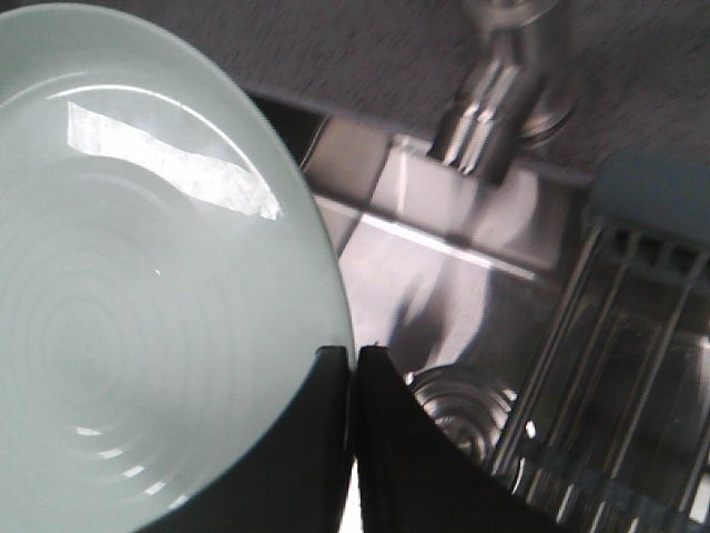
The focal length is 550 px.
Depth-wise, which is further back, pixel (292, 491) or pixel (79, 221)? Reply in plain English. Pixel (79, 221) is further.
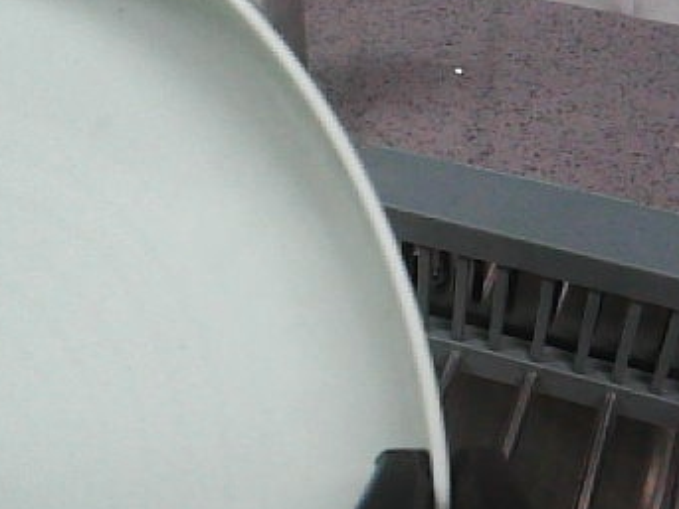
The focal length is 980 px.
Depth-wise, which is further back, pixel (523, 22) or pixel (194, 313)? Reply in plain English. Pixel (523, 22) is further.
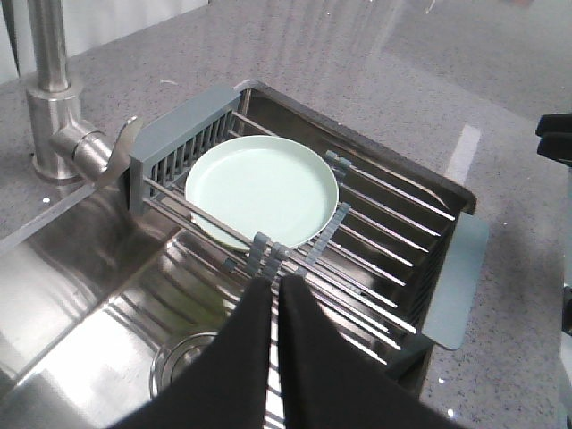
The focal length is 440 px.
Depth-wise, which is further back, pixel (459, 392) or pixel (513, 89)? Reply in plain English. Pixel (513, 89) is further.
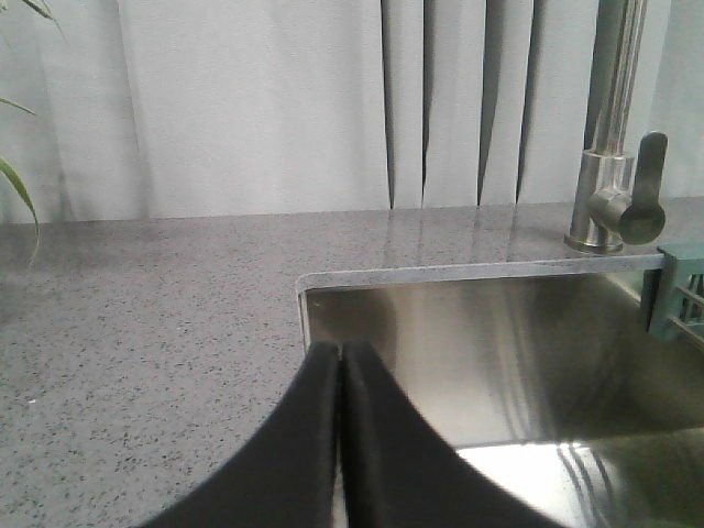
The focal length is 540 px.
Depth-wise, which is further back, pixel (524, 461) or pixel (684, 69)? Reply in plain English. Pixel (684, 69) is further.
